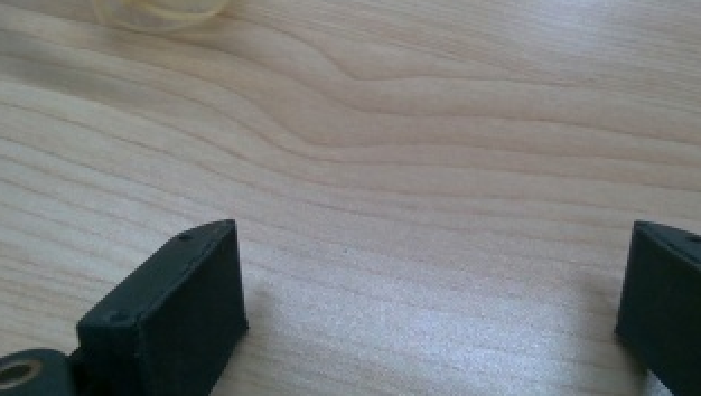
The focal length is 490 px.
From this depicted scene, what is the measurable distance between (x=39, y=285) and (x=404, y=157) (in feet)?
0.290

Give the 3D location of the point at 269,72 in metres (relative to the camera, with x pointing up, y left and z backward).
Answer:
(0.035, 0.022, -0.142)

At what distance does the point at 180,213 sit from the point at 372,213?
0.046 meters

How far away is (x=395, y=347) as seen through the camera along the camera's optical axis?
0.324 feet

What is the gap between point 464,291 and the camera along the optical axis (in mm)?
104

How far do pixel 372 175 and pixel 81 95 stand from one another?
0.280 feet

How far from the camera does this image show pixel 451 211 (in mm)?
115

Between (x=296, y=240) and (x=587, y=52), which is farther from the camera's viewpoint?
(x=587, y=52)

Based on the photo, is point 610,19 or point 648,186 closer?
point 648,186

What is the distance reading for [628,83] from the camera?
0.132 metres

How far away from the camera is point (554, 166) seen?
0.392 feet

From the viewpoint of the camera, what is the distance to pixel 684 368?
69 mm

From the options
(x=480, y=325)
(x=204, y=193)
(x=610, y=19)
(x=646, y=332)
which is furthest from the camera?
(x=610, y=19)

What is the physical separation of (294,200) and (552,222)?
62 millimetres

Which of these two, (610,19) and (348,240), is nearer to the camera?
(348,240)

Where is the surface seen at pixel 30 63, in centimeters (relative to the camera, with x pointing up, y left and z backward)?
(3.9, 9.2, -14.9)

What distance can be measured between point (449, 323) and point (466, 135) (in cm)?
5.1

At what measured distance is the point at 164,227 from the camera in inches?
4.63

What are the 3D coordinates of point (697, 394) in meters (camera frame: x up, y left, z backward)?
(-0.029, -0.052, -0.067)

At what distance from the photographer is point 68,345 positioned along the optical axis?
104 mm

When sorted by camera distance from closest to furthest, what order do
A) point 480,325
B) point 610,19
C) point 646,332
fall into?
1. point 646,332
2. point 480,325
3. point 610,19

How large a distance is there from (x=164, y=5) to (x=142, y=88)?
2.7 centimetres

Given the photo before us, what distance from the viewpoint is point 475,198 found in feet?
0.381
